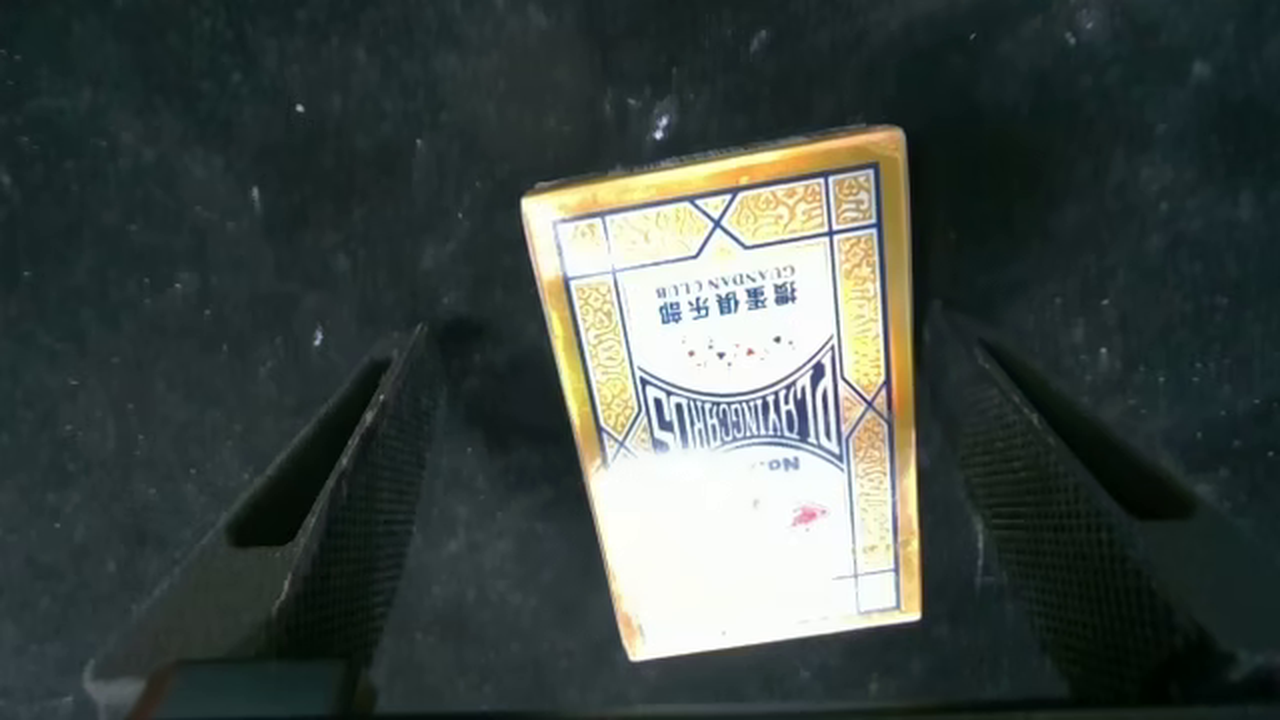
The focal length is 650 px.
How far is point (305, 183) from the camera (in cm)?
12.1
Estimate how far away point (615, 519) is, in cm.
12.4
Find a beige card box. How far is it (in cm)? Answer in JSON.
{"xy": [723, 261], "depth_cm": 10.7}
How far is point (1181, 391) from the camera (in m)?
0.132
